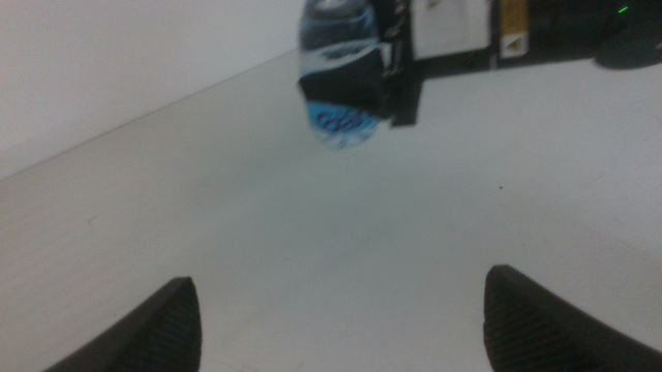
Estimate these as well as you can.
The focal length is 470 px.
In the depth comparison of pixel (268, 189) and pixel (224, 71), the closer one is pixel (268, 189).
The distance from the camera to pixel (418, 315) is 15.1 inches.
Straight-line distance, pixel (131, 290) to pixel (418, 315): 10.0 inches.
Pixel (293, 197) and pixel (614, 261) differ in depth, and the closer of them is pixel (614, 261).
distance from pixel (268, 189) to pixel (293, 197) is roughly 1.2 inches
